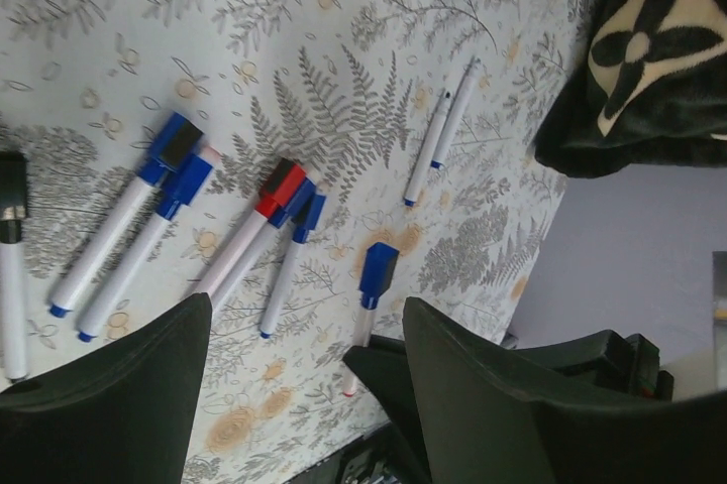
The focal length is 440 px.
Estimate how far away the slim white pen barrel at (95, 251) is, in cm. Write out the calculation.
Real size ≈ 6.7 cm
Edge pixels: (59, 306), (143, 180)
Size in the image = √((143 - 59)² + (306 - 180)²) = 151 px
Distance from the camera = focal length × real size / size in the image = 440 × 6.7 / 151 = 19.5 cm
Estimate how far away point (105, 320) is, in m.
0.208
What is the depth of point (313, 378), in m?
0.366
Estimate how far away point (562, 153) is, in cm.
46.9
